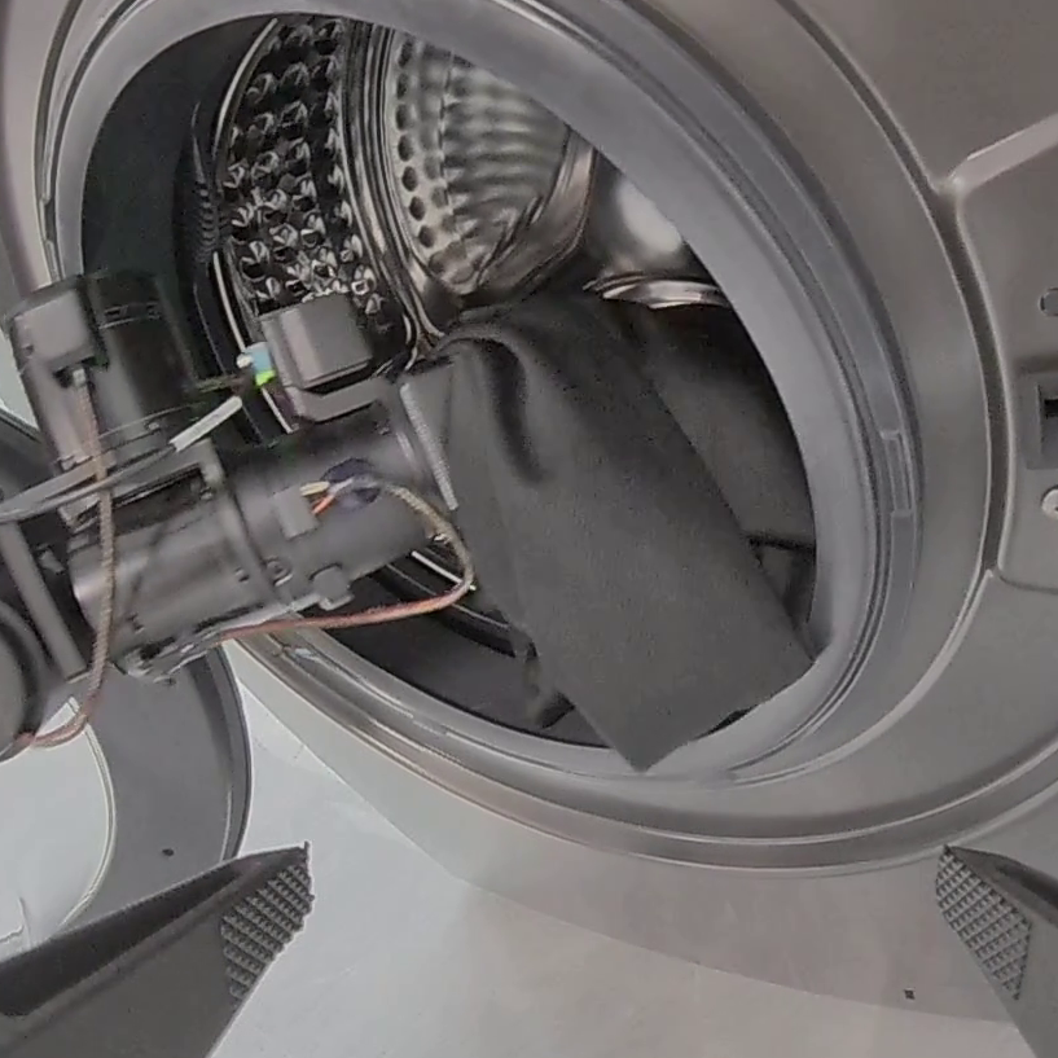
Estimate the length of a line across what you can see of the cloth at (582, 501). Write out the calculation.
Real span ≈ 12.6 cm
Opposite edges: (476, 318), (714, 728)
Span in pixels = √((714 − 476)² + (728 − 318)²) = 474 px
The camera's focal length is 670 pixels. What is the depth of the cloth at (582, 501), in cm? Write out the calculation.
Distance from the camera = focal length × real span ÷ span in pixels = 670 × 12.6 ÷ 474 = 17.8 cm
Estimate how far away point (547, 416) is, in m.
0.163
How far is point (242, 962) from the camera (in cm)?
7.6
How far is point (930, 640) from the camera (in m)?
0.158
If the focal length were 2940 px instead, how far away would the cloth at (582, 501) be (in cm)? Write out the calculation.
Distance from the camera = focal length × real span ÷ span in pixels = 2940 × 12.6 ÷ 474 = 78.2 cm
